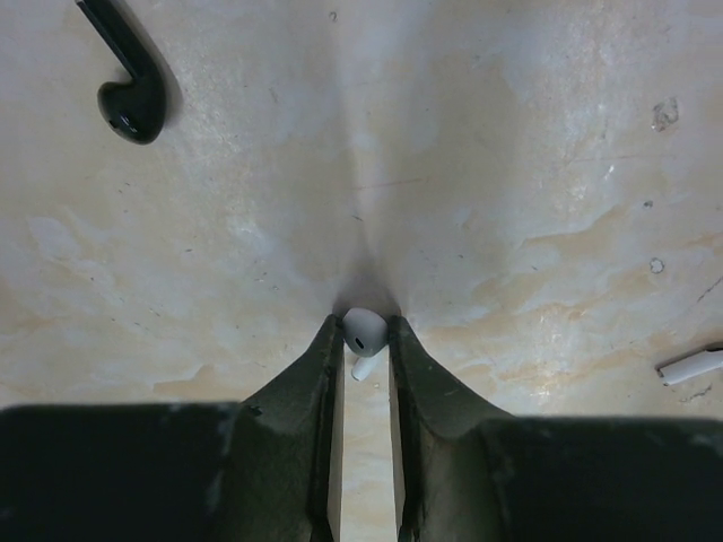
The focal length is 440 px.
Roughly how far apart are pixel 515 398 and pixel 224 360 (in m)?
0.112

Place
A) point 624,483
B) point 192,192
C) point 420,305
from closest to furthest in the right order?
1. point 624,483
2. point 192,192
3. point 420,305

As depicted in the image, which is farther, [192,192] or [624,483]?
[192,192]

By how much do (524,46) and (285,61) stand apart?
0.181 feet

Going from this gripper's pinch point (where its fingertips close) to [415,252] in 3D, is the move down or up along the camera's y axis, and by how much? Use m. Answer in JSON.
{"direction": "up", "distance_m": 0.025}

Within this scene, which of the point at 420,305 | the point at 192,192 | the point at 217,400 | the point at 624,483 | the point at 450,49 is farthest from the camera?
the point at 217,400

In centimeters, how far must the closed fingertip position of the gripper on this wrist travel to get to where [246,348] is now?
4.7

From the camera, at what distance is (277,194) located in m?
0.123

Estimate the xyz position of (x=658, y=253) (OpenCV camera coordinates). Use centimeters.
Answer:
(8.6, -0.5, 13.0)

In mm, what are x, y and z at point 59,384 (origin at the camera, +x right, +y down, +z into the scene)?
(-125, 46, 177)

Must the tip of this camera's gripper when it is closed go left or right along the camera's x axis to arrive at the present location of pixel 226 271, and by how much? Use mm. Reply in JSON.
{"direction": "left", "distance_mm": 46}

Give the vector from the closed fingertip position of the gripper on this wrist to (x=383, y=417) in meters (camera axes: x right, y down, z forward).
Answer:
(0.006, 0.040, 0.031)

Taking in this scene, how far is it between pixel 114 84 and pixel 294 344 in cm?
9.6

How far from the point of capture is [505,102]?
107 mm

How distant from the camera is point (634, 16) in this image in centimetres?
9.5

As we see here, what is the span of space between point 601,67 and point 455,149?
1.47 inches

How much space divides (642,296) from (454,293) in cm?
5.9

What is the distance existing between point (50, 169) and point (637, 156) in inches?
6.24

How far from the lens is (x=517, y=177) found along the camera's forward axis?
11.8 cm

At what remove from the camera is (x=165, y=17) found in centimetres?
9.9

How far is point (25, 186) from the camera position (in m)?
0.125

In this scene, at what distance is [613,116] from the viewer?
107mm

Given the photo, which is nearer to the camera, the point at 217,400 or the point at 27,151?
the point at 27,151

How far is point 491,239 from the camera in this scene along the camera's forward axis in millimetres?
129

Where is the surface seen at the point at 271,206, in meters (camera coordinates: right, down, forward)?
(-0.027, -0.019, 0.126)

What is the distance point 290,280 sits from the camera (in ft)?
0.463

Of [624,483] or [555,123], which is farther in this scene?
[555,123]
